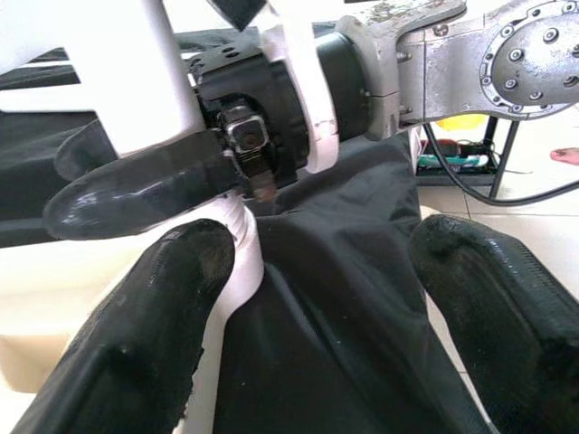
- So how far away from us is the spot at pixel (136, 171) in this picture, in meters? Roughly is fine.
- 0.11 m
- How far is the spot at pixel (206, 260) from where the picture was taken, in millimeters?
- 83 mm
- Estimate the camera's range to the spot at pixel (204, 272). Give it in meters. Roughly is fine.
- 0.08 m
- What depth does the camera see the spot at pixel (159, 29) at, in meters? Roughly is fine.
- 0.11 m
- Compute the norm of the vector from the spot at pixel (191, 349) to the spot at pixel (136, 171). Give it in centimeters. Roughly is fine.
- 6 cm
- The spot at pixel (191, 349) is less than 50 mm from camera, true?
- nope
